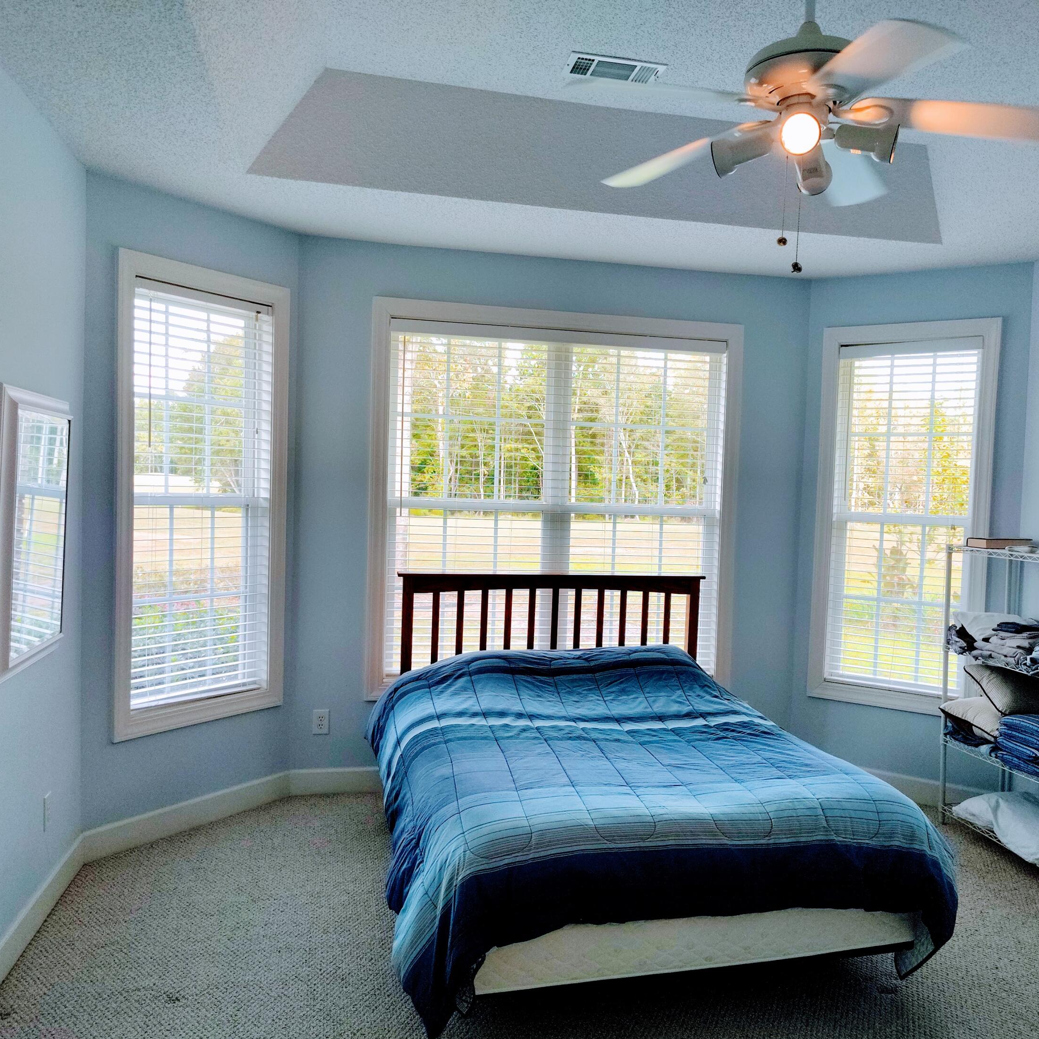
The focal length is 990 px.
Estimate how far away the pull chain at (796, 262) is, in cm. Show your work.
Edge pixels: (798, 186), (797, 274)
True span: about 23.3 cm
Span in pixels = sqrt((798 - 797)^2 + (274 - 186)^2) = 88 px
Distance = focal length * true span / span in pixels = 990 * 23.3 / 88 = 262.1 cm
